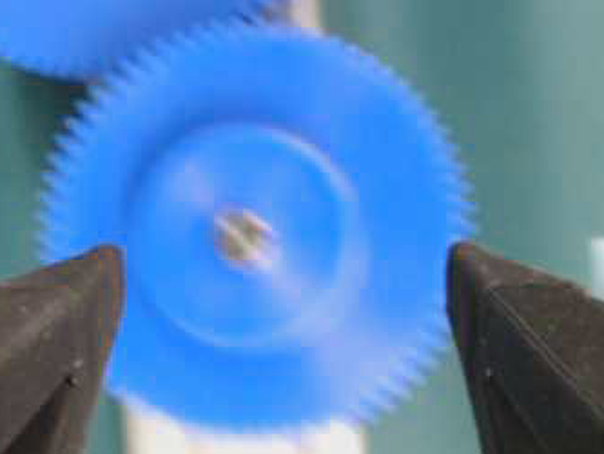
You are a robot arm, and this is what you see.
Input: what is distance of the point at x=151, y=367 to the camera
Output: Approx. 26.5cm
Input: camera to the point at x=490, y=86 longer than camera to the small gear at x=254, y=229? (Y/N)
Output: Y
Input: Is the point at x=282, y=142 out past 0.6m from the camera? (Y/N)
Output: N
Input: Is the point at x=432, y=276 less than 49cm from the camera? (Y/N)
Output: Y
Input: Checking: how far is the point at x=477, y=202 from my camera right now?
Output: Approx. 31.6cm
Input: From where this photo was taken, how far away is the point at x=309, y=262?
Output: Approx. 24.8cm
